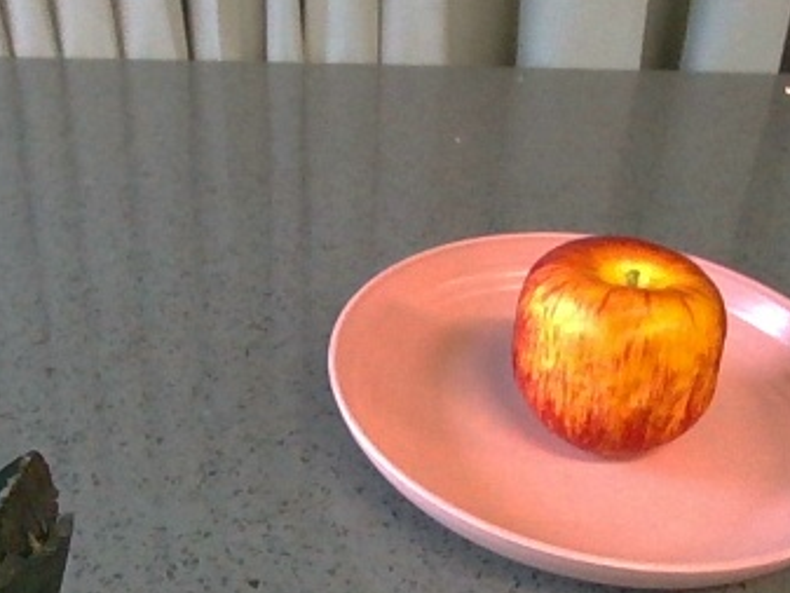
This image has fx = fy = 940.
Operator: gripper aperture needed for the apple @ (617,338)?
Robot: Something like 6.6 centimeters.
